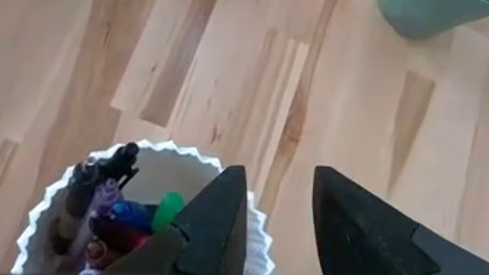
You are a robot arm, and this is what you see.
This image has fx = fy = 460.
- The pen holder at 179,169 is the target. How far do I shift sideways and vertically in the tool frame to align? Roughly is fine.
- 42 mm to the left; 51 mm down.
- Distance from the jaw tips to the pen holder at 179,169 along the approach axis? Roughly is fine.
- 106 mm.
